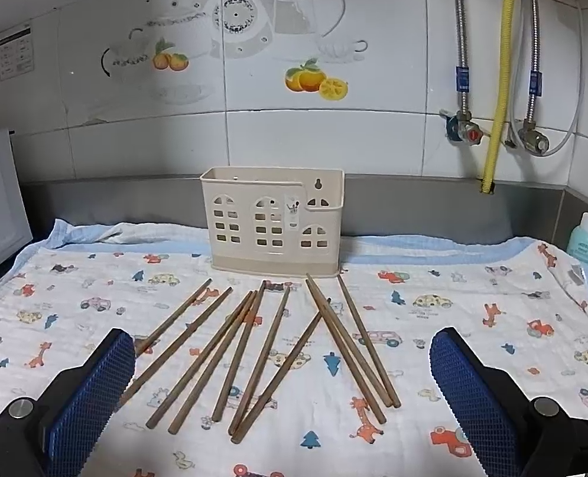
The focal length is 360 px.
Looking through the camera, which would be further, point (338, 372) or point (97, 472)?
point (338, 372)

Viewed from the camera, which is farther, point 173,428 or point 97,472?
point 173,428

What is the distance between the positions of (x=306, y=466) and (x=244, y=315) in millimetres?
219

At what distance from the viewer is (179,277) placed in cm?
52.4

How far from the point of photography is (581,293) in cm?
41.7

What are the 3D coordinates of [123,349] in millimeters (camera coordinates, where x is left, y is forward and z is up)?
(51, 97, -34)

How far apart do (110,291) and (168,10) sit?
0.47 m

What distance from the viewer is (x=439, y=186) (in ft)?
1.90

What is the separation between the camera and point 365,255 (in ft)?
1.90

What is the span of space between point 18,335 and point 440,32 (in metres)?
0.78

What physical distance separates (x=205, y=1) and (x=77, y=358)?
1.827ft

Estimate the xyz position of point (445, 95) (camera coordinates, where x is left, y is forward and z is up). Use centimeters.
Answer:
(-25.4, 53.4, 23.4)

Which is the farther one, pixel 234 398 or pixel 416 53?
pixel 416 53

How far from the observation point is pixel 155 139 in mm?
597

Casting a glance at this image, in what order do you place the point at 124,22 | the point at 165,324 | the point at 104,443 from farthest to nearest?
the point at 124,22 > the point at 165,324 > the point at 104,443

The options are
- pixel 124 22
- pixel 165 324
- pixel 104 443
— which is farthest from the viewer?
pixel 124 22

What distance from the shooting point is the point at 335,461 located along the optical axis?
0.853 ft

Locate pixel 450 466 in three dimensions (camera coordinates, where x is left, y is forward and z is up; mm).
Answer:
(-134, 242, -193)

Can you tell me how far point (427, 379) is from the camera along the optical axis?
1.111 feet

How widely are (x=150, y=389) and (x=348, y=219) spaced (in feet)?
1.36

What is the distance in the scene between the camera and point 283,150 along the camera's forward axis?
0.59 m

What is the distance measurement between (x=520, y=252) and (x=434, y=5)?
434mm

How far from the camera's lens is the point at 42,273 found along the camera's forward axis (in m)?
0.52
